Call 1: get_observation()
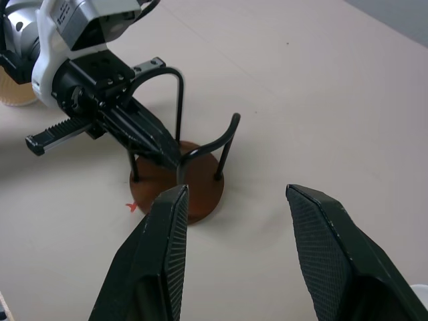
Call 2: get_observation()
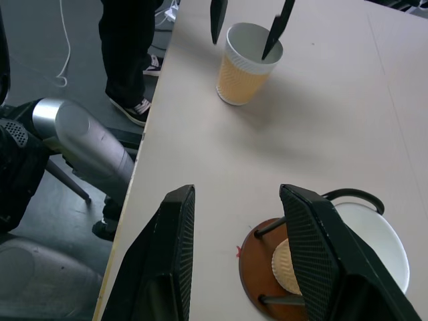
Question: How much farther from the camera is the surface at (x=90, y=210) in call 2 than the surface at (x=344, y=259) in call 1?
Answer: 835 mm

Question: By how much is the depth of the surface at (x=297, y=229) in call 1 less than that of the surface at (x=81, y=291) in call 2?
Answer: 336 mm

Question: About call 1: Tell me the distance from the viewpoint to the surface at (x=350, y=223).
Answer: about 71 mm

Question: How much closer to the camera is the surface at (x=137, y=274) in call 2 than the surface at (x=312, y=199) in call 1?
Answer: 22 mm

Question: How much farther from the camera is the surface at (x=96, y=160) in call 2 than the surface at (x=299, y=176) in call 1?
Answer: 134 mm

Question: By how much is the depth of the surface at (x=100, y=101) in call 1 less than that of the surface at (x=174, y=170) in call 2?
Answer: 124 mm

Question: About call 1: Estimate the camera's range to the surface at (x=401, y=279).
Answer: about 61 mm

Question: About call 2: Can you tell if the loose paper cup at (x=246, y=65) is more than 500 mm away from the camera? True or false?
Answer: false

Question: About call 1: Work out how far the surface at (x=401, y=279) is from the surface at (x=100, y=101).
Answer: about 189 mm

